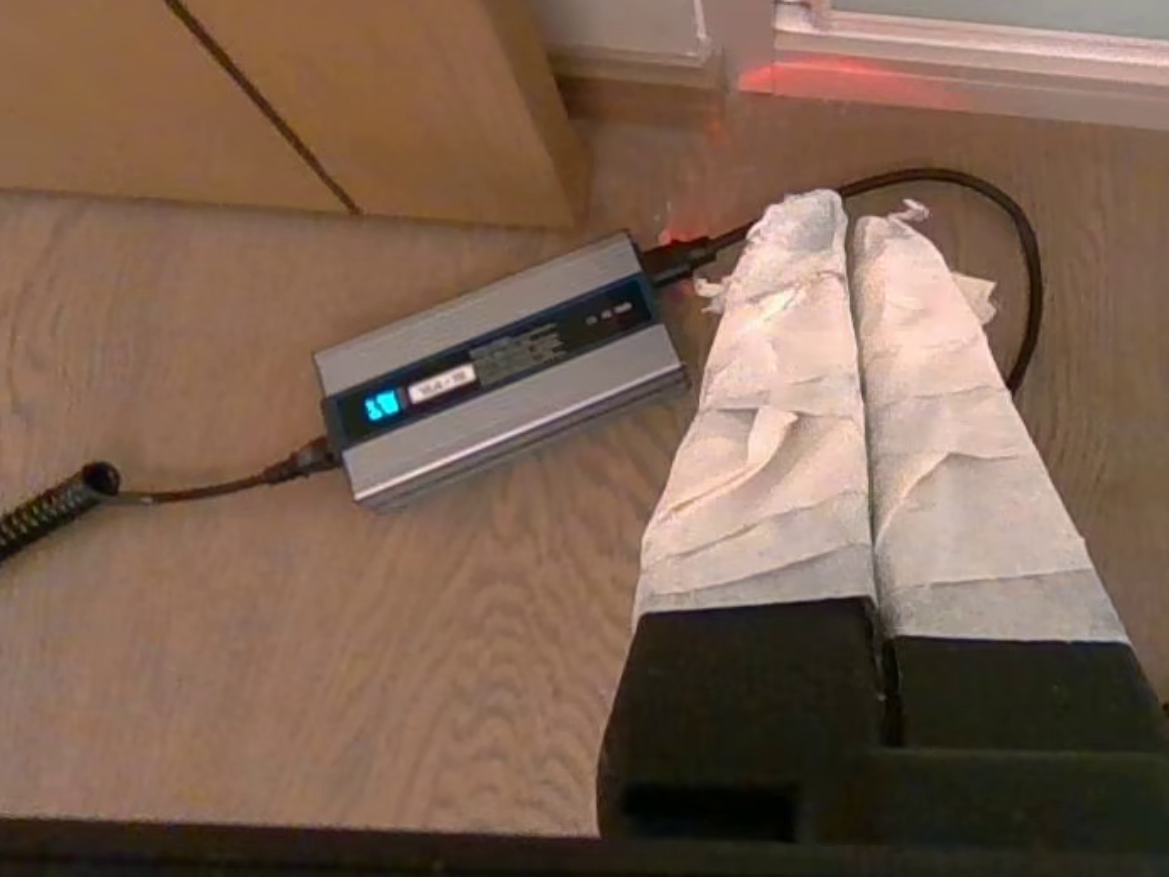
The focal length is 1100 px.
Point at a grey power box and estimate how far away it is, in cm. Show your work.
Position in the image: (485, 375)
Opposite edges: (330, 440), (658, 309)
Span in pixels = √((658 − 330)² + (440 − 309)²) = 353 px
Physical span ≈ 22.2 cm
Depth = focal length × physical span ÷ span in pixels = 1100 × 22.2 ÷ 353 = 69.2 cm
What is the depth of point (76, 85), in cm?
62.9
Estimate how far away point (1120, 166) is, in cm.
79.9
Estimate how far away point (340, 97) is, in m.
0.61
